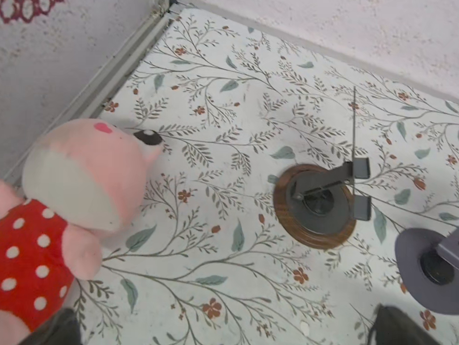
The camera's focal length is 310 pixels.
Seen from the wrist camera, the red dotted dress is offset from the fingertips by 14 centimeters to the left.
